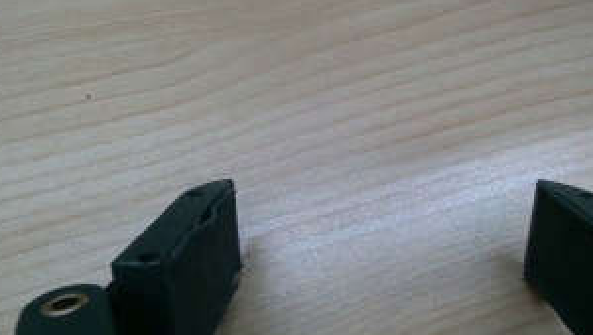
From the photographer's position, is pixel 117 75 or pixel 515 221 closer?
pixel 515 221

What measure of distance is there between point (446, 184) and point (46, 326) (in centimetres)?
9.3

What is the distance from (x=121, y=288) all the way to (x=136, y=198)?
0.193 feet

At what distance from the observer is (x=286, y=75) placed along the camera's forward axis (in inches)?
5.46

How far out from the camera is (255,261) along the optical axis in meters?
0.108

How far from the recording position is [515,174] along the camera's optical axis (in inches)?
4.45

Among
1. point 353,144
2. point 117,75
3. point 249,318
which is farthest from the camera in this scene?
point 117,75

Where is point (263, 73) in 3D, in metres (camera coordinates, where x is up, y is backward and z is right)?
(0.030, -0.140, -0.010)

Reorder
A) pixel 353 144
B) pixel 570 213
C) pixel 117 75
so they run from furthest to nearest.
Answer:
pixel 117 75
pixel 353 144
pixel 570 213

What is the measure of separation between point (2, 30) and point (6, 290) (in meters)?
0.098

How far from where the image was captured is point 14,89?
0.146 metres

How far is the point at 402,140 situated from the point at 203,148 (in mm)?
58

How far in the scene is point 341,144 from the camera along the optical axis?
0.123 meters

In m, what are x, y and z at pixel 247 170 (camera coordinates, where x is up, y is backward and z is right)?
(-0.001, -0.122, -0.013)

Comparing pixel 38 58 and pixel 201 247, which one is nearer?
pixel 201 247

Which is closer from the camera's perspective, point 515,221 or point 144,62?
point 515,221

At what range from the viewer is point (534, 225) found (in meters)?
0.083

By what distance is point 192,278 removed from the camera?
7.1 centimetres

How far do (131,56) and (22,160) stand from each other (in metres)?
0.046

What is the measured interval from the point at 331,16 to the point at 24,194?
109 millimetres

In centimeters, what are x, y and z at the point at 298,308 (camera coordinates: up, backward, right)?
(-3.3, -10.0, 0.1)

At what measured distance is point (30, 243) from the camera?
0.116m

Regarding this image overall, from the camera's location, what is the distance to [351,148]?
122 millimetres
